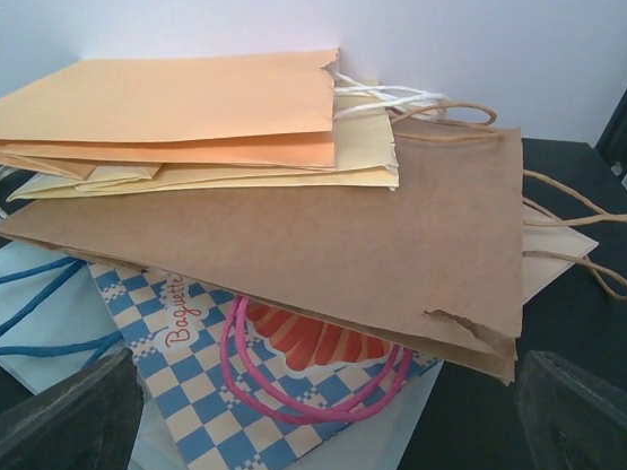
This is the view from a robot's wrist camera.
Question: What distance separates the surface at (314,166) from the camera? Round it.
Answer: 11 inches

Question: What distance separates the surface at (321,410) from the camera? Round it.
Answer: 7 inches

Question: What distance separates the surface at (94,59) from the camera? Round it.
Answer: 17 inches

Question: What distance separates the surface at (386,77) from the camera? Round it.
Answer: 17 inches

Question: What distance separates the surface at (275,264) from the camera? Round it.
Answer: 9 inches

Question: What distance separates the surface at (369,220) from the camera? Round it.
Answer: 10 inches

